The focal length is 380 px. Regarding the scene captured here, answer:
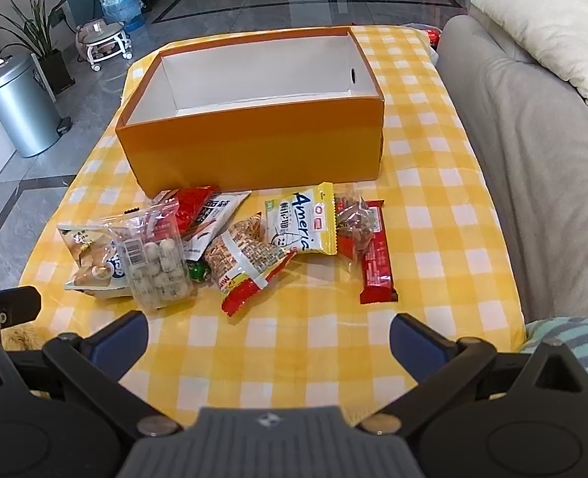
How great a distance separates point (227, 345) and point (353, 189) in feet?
0.765

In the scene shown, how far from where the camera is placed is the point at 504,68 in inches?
26.60

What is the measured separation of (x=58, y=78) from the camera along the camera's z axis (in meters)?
1.628

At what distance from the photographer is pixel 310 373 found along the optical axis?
1.045ft

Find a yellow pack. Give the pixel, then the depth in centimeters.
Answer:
[306,221], 36.4 centimeters

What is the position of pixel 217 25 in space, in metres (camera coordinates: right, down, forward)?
(-0.436, -1.257, 1.973)

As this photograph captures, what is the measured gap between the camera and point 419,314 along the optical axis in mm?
343

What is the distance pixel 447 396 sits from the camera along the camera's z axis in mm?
66

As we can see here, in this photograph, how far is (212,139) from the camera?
39.8cm

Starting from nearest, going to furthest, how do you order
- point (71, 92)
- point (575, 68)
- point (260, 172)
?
1. point (260, 172)
2. point (575, 68)
3. point (71, 92)

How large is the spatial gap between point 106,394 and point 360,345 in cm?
29.2

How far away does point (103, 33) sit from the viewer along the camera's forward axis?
1.698 metres

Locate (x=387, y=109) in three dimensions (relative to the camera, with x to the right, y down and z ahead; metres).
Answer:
(0.144, -0.197, 0.551)

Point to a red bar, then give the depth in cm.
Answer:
(377, 262), 36.6 cm

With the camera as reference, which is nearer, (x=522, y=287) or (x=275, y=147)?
(x=275, y=147)

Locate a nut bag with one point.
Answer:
(248, 257)

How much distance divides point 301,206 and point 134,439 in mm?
326

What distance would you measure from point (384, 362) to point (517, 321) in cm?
14.3

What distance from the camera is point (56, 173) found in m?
1.215

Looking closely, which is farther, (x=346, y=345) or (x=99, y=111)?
(x=99, y=111)
